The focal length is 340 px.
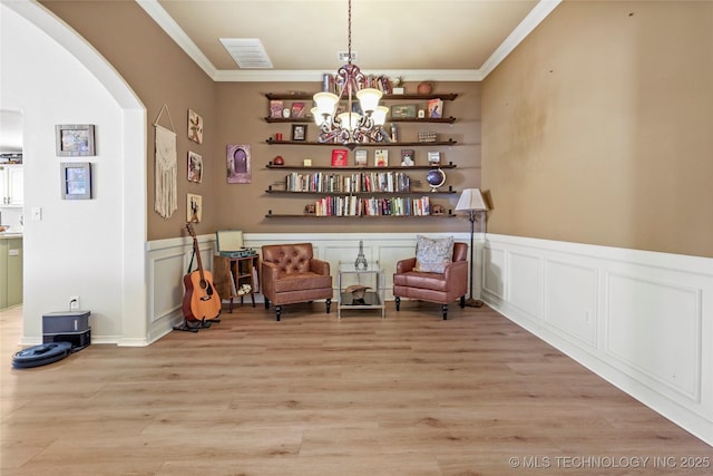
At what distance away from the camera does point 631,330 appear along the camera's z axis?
86.7 inches

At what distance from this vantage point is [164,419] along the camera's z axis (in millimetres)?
1909

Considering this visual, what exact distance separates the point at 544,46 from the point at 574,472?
339cm

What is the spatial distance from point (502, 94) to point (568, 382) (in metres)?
3.24

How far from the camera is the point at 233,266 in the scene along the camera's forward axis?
164 inches

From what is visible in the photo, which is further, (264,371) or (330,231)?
(330,231)

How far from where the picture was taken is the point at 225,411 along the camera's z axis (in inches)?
78.1

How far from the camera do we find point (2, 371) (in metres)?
2.50

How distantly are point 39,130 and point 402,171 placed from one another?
3.85m

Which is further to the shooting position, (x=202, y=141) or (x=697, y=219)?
(x=202, y=141)

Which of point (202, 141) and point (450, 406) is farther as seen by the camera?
point (202, 141)

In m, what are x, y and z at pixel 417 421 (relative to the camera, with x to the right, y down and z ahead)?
(0.34, 1.02, 1.88)

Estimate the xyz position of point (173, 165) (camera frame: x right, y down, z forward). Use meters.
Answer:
(-1.90, -0.75, 3.52)

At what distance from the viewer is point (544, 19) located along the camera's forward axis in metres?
3.18

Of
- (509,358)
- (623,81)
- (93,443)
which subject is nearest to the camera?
(93,443)

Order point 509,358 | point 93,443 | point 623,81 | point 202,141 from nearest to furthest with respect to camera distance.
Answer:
1. point 93,443
2. point 623,81
3. point 509,358
4. point 202,141

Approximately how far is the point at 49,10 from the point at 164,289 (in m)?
2.30

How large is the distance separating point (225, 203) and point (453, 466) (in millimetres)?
4200

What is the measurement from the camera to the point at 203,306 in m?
3.51

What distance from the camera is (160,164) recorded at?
328 cm

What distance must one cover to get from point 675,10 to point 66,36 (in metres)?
3.80

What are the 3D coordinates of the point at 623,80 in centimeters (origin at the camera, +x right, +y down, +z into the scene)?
(178, -105, 227)

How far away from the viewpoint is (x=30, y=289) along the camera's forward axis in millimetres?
3002
